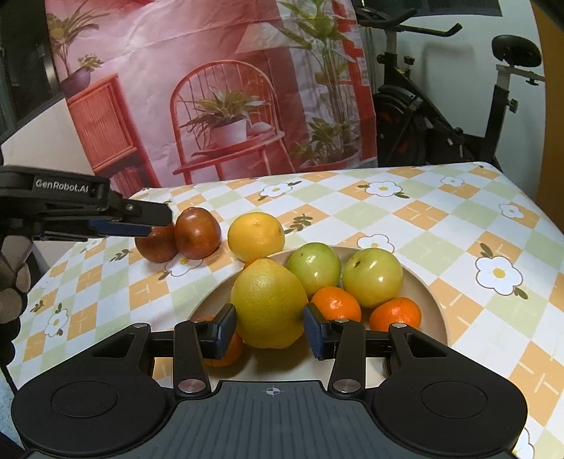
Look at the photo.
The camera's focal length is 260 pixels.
distance from the beige bowl at [432, 304] to the point at [228, 66]?
About 96.7 cm.
Who's closer to the camera, the beige bowl at [432, 304] or the point at [302, 93]?
The beige bowl at [432, 304].
I want the one farther from the camera, the large yellow lemon at [270, 304] or the point at [228, 66].
The point at [228, 66].
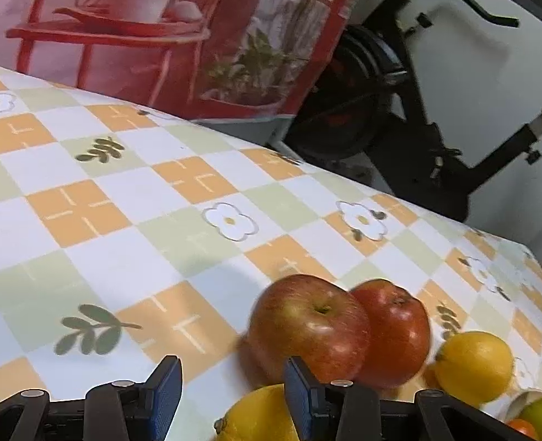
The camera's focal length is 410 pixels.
distance from the table at [31, 227] to the point at [422, 58]?
About 151.5 cm.
Who's closer to the camera, the point at [157, 195] or the table at [31, 227]?
The table at [31, 227].
I want the one farther from the camera, the point at [422, 58] or the point at [155, 143].
The point at [422, 58].
